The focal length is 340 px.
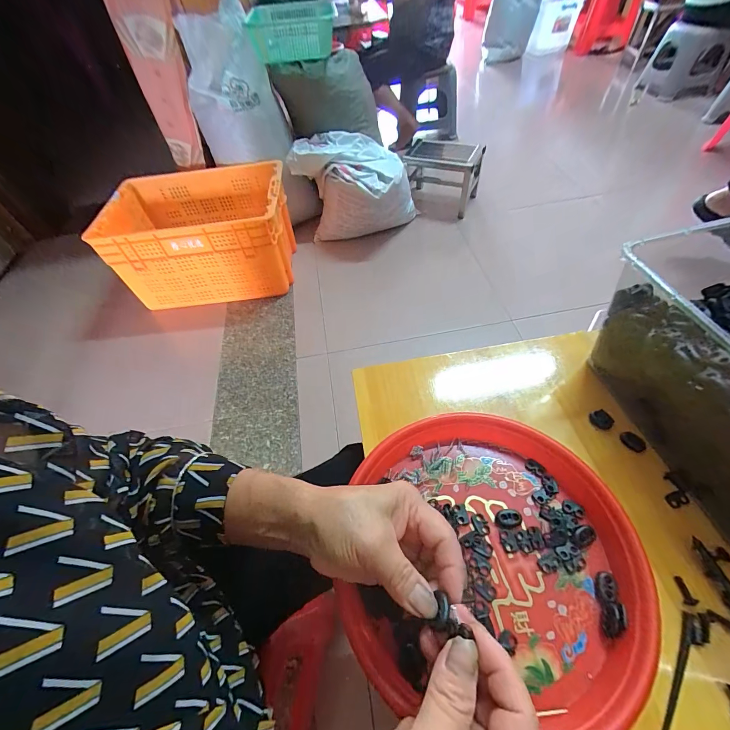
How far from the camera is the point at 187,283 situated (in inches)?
46.80

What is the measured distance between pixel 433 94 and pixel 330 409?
7.555 ft

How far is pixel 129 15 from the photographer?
0.96m

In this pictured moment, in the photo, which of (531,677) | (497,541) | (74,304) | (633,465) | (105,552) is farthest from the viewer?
(74,304)

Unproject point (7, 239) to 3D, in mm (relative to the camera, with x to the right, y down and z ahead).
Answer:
(-1690, -592, 1622)

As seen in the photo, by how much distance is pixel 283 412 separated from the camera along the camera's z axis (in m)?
0.98

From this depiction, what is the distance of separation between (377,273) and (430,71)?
1.45 metres

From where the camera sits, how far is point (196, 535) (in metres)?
0.28

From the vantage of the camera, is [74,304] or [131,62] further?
[74,304]

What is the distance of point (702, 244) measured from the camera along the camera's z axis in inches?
46.87

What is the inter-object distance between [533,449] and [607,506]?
0.07 m

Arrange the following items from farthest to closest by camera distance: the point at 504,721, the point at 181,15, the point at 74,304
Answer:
the point at 74,304
the point at 181,15
the point at 504,721

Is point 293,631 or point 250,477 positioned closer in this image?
point 250,477

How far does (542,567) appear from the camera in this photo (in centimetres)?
28.4

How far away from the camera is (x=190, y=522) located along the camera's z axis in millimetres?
277

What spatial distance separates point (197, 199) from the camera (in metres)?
1.29

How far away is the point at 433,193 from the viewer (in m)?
1.65

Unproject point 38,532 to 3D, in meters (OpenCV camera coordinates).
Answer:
(-0.164, 0.084, 0.172)

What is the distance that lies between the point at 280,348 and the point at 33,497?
973 millimetres

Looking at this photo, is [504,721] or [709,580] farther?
[709,580]

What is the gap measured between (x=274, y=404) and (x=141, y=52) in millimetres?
1135

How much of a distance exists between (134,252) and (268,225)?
1.432 ft

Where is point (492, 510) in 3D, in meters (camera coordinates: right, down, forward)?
(0.117, 0.133, 0.315)
